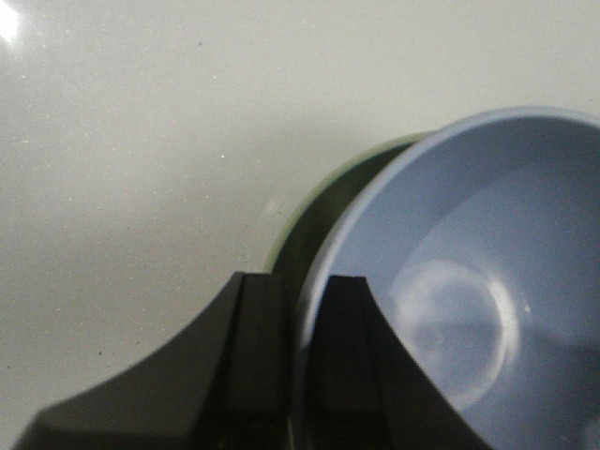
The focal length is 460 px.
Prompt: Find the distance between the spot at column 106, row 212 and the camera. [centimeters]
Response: I'd say 19.8 cm.

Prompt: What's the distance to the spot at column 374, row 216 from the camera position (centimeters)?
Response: That's 14.4 cm.

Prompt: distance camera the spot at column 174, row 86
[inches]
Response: The spot at column 174, row 86 sits about 7.9 in away.

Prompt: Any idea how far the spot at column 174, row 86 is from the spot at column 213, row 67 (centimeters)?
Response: Close to 1.9 cm.

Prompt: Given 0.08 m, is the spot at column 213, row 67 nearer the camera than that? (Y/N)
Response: N

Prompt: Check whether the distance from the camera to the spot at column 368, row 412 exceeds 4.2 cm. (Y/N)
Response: Y

